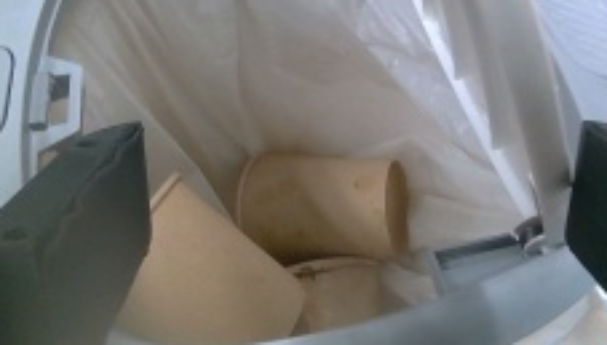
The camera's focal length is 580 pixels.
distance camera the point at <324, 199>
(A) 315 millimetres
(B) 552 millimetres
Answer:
(A)
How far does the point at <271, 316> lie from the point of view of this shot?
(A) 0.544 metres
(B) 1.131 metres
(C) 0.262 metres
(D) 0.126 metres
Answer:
(C)
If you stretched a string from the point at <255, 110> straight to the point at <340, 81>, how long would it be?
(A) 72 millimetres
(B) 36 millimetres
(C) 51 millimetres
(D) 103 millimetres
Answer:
(C)
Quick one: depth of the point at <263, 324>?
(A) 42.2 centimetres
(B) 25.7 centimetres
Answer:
(B)
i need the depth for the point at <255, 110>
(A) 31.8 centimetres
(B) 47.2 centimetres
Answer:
(A)
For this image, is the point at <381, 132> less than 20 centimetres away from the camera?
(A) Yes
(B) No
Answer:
(B)
